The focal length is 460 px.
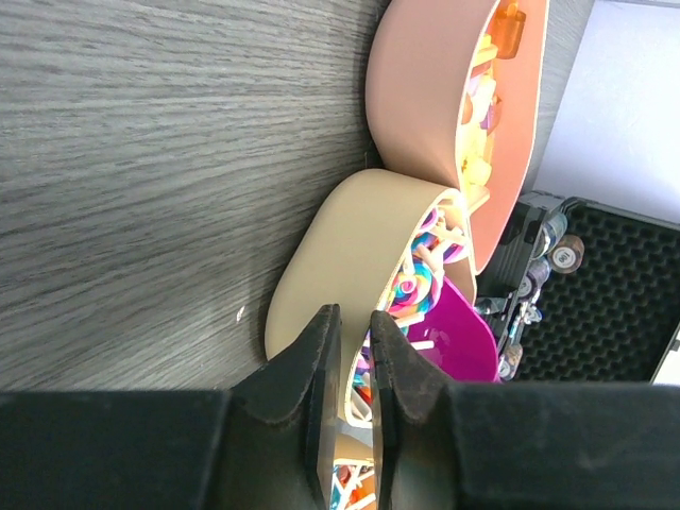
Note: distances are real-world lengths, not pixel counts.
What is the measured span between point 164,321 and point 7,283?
0.147 ft

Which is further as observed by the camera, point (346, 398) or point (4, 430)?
point (346, 398)

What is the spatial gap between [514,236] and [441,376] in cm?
43.2

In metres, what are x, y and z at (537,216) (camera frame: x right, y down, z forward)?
(0.205, -0.040, 0.468)

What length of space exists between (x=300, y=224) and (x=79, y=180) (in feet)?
0.286

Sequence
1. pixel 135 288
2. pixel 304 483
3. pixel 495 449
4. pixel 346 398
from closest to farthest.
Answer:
pixel 495 449 → pixel 304 483 → pixel 135 288 → pixel 346 398

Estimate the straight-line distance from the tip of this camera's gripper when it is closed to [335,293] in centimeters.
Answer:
1.0

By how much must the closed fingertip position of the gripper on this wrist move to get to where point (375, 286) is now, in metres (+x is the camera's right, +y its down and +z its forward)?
(0.008, -0.009, 0.001)

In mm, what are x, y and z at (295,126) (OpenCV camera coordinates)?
(-14, -42, 152)

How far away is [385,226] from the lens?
0.520 ft

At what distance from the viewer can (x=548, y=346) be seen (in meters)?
0.707

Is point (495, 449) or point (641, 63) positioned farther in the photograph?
point (641, 63)

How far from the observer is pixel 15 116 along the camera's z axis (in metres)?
0.083

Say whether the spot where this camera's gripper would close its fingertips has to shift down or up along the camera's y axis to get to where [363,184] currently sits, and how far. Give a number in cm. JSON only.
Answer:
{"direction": "up", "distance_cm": 4.6}

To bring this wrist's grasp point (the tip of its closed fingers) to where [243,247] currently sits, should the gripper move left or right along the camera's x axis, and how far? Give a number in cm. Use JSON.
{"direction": "left", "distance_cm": 3.5}

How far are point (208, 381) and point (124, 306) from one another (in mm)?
52

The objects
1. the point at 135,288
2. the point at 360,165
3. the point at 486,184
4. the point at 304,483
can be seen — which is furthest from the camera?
the point at 486,184

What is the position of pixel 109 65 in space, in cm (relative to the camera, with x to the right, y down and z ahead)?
(-4.6, -3.8, 9.4)

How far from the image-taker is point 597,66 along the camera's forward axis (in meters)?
0.623

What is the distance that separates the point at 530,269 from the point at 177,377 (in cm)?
44.9

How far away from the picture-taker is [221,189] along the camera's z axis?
0.436 ft

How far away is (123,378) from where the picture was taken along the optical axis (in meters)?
0.126

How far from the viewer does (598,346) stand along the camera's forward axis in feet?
2.219

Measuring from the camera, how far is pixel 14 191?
0.286 ft

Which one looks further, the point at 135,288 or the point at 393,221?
the point at 393,221

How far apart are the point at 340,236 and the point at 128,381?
0.080 meters

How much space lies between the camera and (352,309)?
0.151 meters
